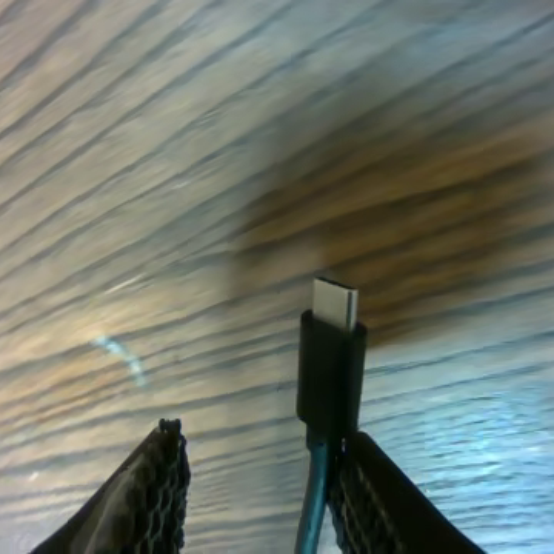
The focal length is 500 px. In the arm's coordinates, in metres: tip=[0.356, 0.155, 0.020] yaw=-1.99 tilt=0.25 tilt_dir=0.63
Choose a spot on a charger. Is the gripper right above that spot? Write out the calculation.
Charger: pixel (333, 362)
Where the gripper would land: (291, 400)
Offset right in the picture ≈ 0.010 m
Offset up in the picture ≈ 0.015 m
Picture right, in the arm's axes = (cos(yaw), sin(yaw)) = (cos(-1.99), sin(-1.99)) = (-0.407, -0.913)
Picture up, in the arm's axes = (-sin(yaw), cos(yaw)) = (0.913, -0.407)
Move = offset right * picture right + offset up * picture up = 0.010 * (-0.407, -0.913) + 0.015 * (0.913, -0.407) = (0.010, -0.015) m
New position = tip + move = (0.356, 0.155) + (0.010, -0.015) = (0.366, 0.140) m
Length of the move = sqrt(0.010^2 + (-0.015)^2) = 0.018 m
Lined up (within 0.02 m)? 0.018 < 0.02, so yes
